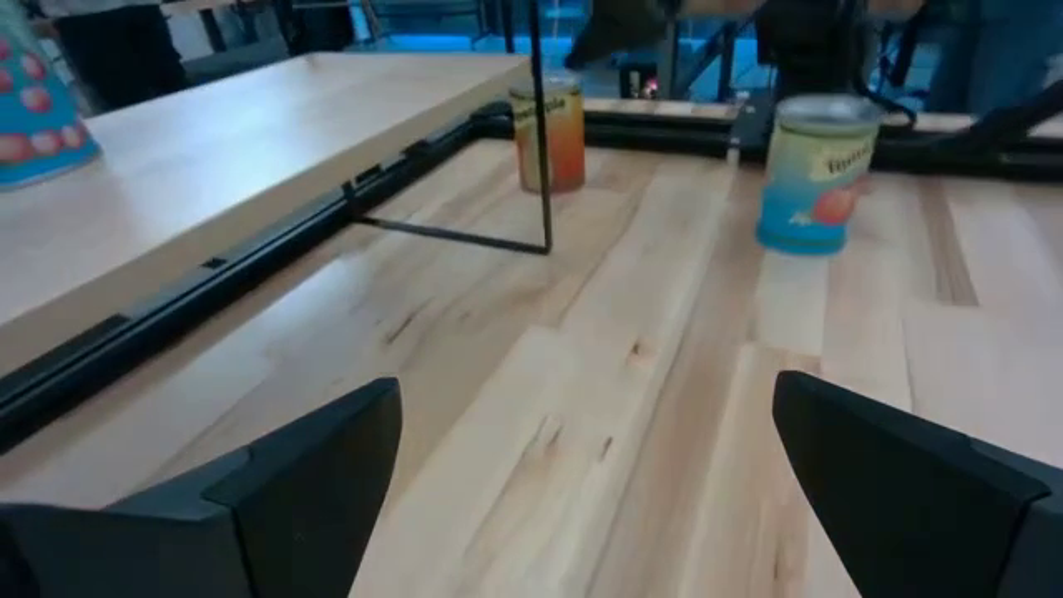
the can near (824, 133) len: 11.0 cm
depth to the can near (824, 133): 34.8 cm
the can near (824, 133)_width: 6.7 cm
